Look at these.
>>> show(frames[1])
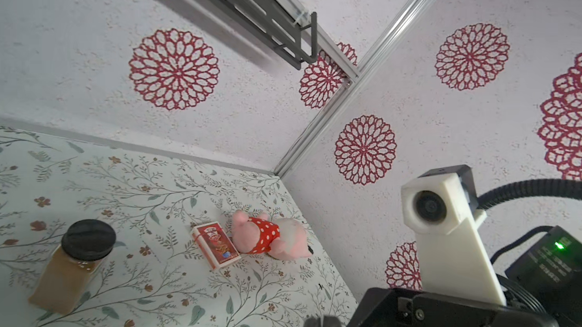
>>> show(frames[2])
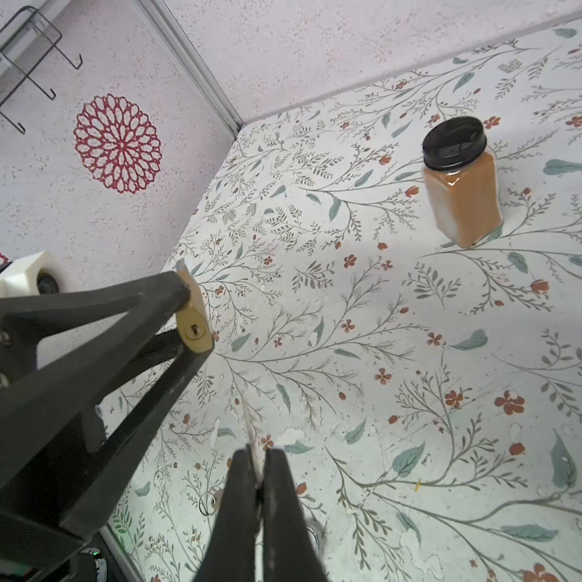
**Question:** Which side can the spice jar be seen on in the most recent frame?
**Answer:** Right

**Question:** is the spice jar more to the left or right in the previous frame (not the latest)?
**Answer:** Left

